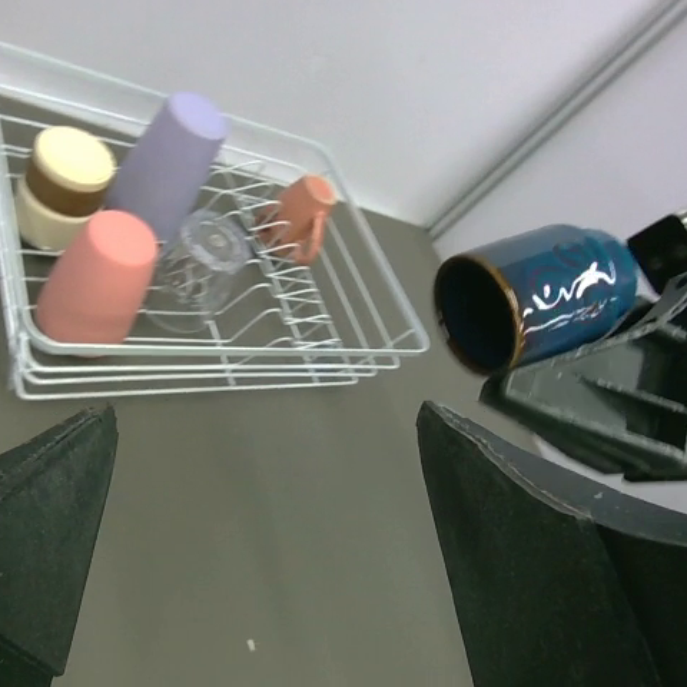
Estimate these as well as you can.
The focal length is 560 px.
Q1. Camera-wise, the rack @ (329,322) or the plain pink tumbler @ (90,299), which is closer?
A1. plain pink tumbler

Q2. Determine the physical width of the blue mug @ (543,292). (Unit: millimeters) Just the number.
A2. 59

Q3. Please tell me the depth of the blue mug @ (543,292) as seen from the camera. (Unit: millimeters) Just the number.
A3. 248

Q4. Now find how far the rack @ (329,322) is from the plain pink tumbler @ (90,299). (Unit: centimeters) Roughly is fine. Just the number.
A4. 33

